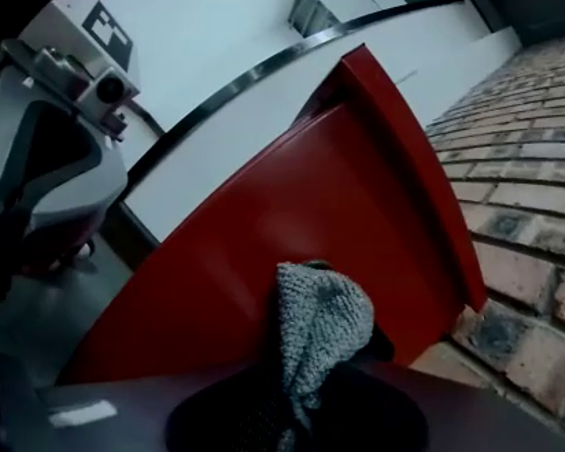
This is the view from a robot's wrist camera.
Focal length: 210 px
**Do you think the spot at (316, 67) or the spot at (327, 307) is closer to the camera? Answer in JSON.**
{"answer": "spot at (327, 307)"}

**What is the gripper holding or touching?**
The gripper is holding a grey, textured cloth.

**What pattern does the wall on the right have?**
It has a brick pattern with rows of pale and darker bricks.

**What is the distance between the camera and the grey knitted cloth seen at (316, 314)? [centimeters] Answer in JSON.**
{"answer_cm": 8.8}

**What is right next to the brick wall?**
A glossy red panel with a raised edge is next to the brick wall.

